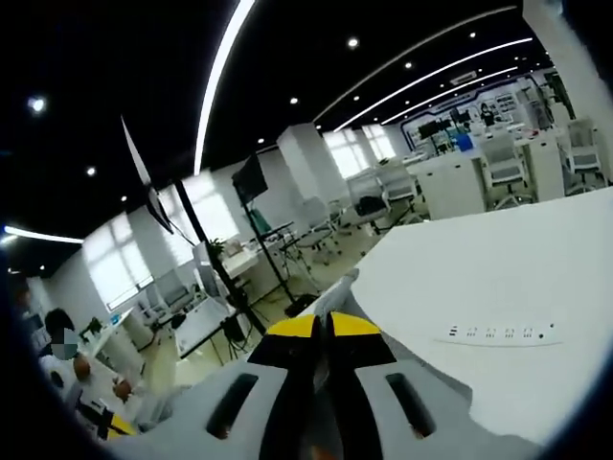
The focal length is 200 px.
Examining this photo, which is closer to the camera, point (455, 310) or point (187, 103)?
point (455, 310)

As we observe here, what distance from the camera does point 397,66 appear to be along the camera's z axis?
315.2cm

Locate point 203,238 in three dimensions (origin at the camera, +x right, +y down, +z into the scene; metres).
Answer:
(-0.436, 0.056, 0.694)

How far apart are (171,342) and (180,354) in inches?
131.69

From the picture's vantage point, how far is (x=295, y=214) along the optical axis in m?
5.14

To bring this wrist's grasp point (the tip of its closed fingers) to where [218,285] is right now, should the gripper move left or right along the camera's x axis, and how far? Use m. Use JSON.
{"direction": "left", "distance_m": 0.326}

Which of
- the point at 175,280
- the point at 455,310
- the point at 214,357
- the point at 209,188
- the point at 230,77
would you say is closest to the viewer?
the point at 455,310

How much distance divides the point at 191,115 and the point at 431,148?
5.62 meters

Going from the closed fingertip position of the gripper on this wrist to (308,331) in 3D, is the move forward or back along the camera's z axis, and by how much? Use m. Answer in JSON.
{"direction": "back", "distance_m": 0.042}

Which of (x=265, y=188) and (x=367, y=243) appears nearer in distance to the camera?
(x=265, y=188)

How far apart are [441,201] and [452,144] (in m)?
3.31

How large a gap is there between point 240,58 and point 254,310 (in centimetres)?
344.7

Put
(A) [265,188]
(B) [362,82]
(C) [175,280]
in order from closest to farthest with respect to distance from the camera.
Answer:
(A) [265,188] < (C) [175,280] < (B) [362,82]

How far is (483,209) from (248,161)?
104.78 inches

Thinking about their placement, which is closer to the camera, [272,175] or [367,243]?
[367,243]

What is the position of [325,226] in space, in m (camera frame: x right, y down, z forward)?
(0.131, 0.048, 3.327)

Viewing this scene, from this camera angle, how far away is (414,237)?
0.81 meters

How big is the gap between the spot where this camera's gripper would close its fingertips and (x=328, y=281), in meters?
2.51

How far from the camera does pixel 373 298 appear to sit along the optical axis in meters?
0.56

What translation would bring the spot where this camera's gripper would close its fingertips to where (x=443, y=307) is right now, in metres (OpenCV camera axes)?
(0.284, 0.139, 0.250)

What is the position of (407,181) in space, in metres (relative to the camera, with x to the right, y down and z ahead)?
(1.217, -0.567, 2.513)

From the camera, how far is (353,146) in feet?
18.45

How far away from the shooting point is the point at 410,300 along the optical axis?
468 mm

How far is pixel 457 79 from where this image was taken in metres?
3.58

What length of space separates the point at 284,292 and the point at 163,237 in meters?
3.15

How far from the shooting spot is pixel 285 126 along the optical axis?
4.43 m

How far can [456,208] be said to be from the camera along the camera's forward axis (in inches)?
83.79
